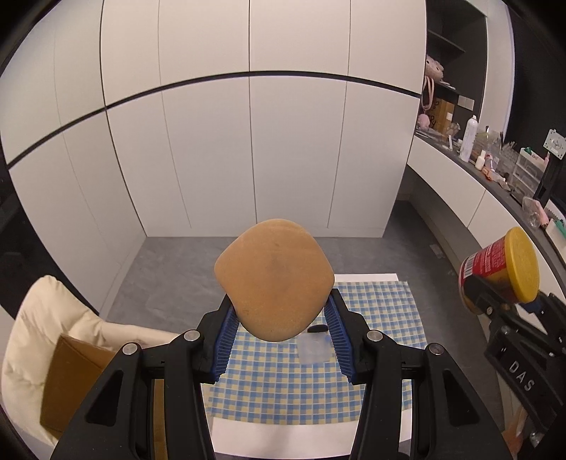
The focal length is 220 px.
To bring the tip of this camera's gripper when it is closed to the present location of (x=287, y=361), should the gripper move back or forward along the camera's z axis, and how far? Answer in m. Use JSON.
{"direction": "forward", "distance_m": 0.345}

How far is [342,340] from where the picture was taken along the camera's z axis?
3.21 inches

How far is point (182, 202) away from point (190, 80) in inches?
29.80

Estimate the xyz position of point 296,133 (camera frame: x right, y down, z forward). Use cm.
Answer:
(7.3, -53.8, 100.9)

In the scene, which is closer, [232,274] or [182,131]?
[232,274]

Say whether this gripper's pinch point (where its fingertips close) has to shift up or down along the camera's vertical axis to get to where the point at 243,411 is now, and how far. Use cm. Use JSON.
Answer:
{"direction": "down", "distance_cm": 35.3}

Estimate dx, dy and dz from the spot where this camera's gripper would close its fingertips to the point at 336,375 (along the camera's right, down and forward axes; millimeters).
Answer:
(133, 294, 313)

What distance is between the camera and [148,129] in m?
0.933

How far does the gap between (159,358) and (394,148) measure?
4.309 feet

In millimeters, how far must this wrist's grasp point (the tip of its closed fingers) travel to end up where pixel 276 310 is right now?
32

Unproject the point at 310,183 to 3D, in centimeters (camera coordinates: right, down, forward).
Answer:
(16.4, -32.5, 120.5)

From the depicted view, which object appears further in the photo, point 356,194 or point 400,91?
point 356,194

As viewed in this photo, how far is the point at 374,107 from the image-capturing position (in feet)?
2.911

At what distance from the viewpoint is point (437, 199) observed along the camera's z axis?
1478 mm

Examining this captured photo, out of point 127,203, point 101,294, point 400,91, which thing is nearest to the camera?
point 400,91

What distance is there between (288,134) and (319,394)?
1.081 meters

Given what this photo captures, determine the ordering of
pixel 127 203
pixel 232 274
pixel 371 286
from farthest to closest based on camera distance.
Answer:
pixel 127 203 > pixel 371 286 > pixel 232 274

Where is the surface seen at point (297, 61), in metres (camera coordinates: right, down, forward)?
(0.073, -0.827, 0.751)

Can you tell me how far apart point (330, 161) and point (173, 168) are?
899 millimetres

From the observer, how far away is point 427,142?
856mm

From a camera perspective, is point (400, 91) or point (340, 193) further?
point (340, 193)

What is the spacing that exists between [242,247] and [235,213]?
1275 mm

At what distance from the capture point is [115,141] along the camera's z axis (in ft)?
3.098

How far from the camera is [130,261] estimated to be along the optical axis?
49.18 inches

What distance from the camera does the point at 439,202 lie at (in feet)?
4.781

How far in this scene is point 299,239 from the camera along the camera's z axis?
11.4 centimetres

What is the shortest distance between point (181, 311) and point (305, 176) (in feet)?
3.309
